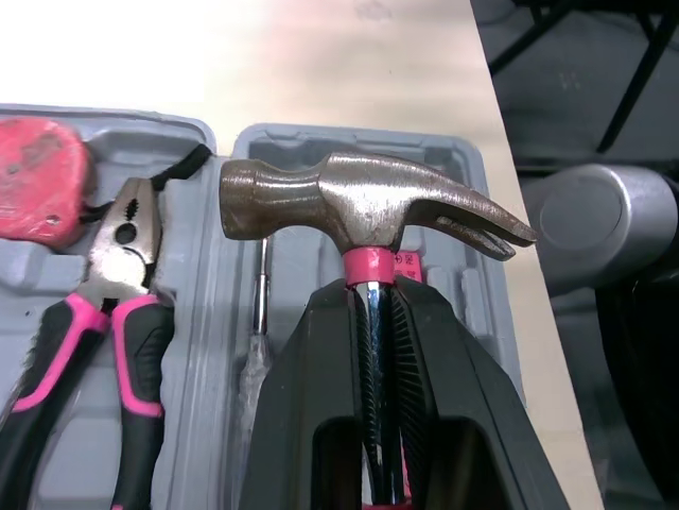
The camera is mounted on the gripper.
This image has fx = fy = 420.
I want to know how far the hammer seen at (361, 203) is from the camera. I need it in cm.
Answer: 9.3 cm
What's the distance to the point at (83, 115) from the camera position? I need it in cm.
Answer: 20.3 cm
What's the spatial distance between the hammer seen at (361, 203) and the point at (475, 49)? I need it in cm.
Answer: 22.3 cm
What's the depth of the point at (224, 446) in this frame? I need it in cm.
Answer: 14.9 cm
